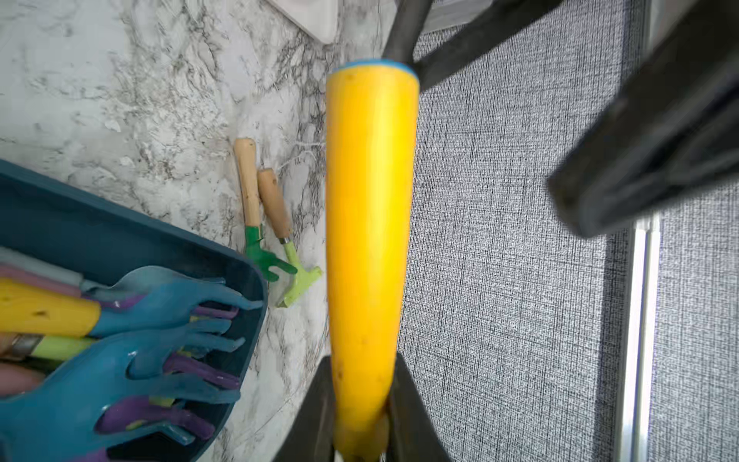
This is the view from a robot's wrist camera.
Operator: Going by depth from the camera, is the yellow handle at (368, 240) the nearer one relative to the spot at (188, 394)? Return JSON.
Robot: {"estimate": true}
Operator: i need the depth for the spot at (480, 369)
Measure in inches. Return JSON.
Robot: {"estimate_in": 21.7}
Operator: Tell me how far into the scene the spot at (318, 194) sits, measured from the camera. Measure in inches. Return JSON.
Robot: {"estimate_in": 16.6}
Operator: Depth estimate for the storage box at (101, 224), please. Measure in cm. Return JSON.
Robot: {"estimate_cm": 16.7}
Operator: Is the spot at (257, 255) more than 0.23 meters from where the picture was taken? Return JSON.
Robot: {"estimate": true}
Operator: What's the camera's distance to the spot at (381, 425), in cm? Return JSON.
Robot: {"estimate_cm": 7.3}
